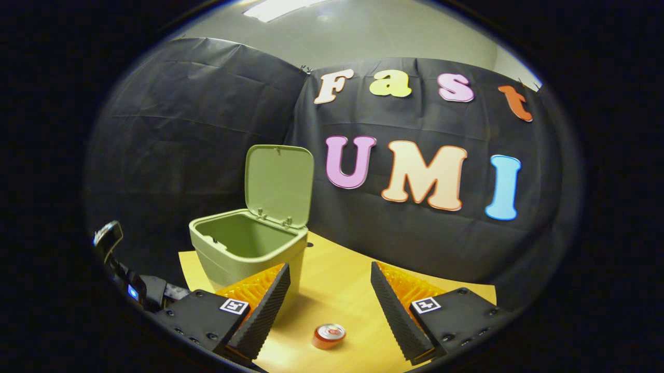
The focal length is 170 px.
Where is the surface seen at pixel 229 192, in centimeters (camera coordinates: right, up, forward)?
(-59.9, 7.4, 90.9)

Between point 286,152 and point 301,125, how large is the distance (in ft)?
3.115

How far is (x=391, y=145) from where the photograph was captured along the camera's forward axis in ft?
2.327

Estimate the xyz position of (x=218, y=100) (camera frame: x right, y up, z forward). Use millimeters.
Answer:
(-626, 666, 641)

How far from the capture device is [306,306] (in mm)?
415

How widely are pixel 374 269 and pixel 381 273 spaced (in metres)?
0.015

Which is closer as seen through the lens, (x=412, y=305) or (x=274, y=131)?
(x=412, y=305)

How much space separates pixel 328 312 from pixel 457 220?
599mm

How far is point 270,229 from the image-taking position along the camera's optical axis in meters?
0.353

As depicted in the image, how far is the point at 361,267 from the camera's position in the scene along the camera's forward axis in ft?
2.288

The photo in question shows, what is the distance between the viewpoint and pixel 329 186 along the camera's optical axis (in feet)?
3.151

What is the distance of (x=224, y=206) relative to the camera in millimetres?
897

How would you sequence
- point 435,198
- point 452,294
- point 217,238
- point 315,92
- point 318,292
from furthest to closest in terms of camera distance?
1. point 315,92
2. point 435,198
3. point 318,292
4. point 217,238
5. point 452,294

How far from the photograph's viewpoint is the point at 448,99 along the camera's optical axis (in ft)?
1.599

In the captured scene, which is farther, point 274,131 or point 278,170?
point 274,131

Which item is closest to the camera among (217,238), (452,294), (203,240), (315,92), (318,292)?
(452,294)

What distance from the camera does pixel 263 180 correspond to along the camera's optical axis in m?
0.353

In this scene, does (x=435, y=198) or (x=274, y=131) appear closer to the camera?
(x=435, y=198)

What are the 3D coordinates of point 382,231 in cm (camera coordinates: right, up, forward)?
(25.5, -14.9, 75.9)

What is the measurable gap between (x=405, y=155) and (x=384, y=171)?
0.130 metres

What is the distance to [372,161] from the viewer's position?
2.546 feet

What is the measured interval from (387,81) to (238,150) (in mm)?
989

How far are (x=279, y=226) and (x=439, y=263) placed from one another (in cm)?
66.9
